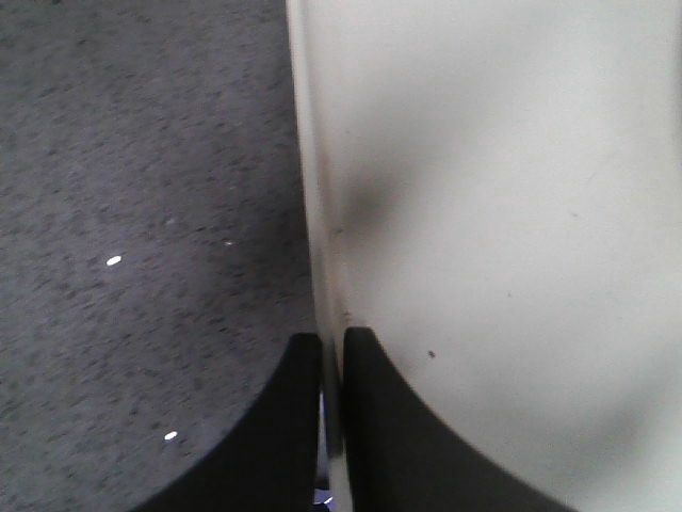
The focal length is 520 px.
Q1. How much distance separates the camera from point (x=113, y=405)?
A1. 22.2cm.

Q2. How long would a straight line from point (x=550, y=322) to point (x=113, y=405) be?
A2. 17.6cm.

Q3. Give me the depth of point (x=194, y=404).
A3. 22.4cm.

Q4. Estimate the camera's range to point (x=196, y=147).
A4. 24.6cm.

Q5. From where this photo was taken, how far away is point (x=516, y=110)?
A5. 15.5cm.

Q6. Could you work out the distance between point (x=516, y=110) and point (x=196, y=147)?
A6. 14.8cm.

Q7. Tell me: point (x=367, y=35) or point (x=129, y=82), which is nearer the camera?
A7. Point (x=367, y=35).

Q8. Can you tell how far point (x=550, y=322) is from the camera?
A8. 14.7cm.

